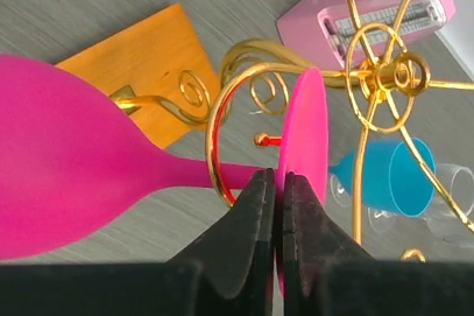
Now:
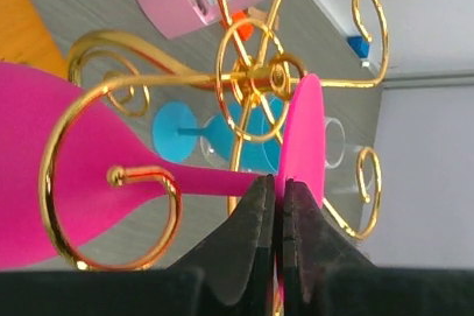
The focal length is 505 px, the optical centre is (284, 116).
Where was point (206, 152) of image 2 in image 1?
[335, 192]
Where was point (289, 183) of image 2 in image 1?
on the gripper
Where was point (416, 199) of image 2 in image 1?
out of view
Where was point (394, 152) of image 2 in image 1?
out of view
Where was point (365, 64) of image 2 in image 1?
out of view
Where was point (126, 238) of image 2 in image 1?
hidden
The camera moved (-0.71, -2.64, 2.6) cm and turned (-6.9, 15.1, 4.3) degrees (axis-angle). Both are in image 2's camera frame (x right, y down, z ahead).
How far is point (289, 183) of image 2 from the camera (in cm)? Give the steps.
Match in image 1: it moves with the camera, so can't triangulate
Estimated depth ≈ 12.8 cm
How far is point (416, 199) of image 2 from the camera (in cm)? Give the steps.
Match in image 1: out of view, so can't triangulate
Estimated depth ≈ 105.9 cm
